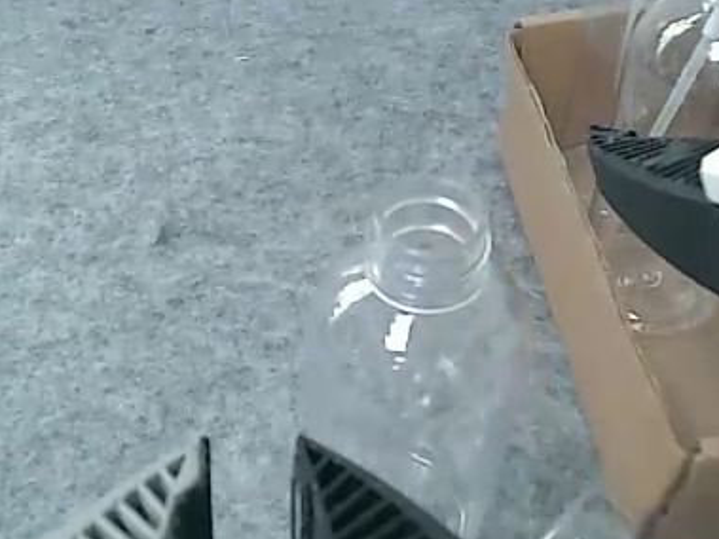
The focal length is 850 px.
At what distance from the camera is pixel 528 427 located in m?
0.27

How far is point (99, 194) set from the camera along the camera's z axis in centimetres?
33.5

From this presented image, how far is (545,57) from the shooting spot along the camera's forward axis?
316mm

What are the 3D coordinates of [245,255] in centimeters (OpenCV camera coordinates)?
(-4.2, -0.5, 31.5)

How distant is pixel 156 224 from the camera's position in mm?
324

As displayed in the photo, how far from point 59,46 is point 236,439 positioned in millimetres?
226

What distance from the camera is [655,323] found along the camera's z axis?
29.8 cm

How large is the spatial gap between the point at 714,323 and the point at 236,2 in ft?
0.84

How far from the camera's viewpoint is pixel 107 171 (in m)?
0.34

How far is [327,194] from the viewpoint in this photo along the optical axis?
335 millimetres

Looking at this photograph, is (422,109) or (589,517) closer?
(589,517)

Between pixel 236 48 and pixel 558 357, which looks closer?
pixel 558 357

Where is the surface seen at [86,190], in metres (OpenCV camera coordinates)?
(-0.109, -0.031, 0.336)

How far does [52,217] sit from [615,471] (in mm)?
222

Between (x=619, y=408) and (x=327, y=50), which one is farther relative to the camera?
(x=327, y=50)

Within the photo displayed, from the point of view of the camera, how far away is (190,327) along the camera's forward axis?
29.4 centimetres

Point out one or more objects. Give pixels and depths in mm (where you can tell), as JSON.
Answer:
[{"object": "capped bottle", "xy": [691, 71]}, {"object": "uncapped clear bottle", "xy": [425, 268]}, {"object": "box wall", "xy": [589, 336], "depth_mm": 263}]

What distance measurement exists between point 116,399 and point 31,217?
9.5 centimetres
